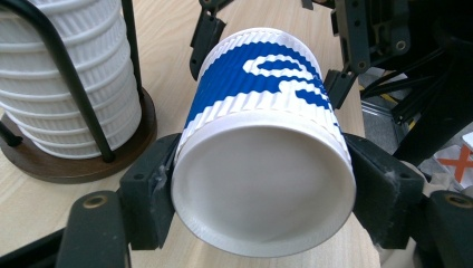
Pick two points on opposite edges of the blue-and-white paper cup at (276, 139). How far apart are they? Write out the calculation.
Physical size ≈ 5.2 cm
Edges: (173, 175), (335, 119)
Apparent size = √((335 − 173)² + (175 − 119)²) = 171 px
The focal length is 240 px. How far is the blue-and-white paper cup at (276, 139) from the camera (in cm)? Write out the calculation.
Distance from the camera = focal length × physical size ÷ apparent size = 240 × 5.2 ÷ 171 = 7.3 cm
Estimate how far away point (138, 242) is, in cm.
7.2
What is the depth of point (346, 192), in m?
0.072
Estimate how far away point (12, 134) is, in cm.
16.4
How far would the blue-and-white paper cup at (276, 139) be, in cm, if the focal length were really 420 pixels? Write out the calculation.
Distance from the camera = focal length × physical size ÷ apparent size = 420 × 5.2 ÷ 171 = 12.8 cm
